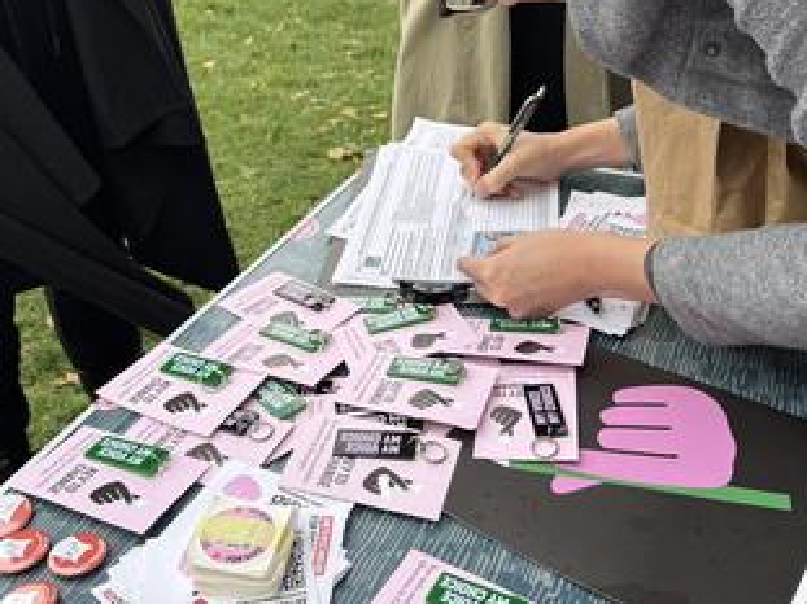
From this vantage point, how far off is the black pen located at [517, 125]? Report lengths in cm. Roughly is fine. 157 cm.
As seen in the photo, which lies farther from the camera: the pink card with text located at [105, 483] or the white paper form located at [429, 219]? The white paper form.
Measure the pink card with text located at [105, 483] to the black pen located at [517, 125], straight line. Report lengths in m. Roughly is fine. 0.63 m.
